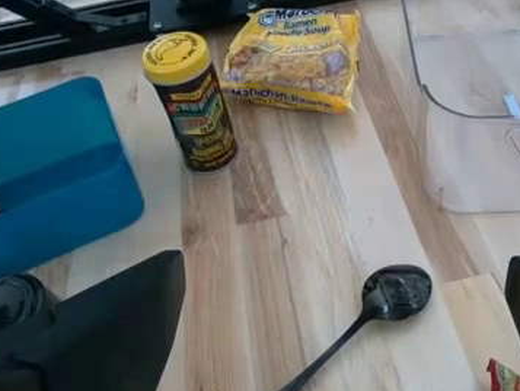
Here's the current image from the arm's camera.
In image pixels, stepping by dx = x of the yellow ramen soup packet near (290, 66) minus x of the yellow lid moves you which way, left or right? right
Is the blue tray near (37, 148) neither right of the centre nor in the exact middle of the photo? yes
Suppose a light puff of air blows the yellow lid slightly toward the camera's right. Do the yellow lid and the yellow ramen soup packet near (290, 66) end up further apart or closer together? closer together
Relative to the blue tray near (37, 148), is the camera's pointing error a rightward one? yes
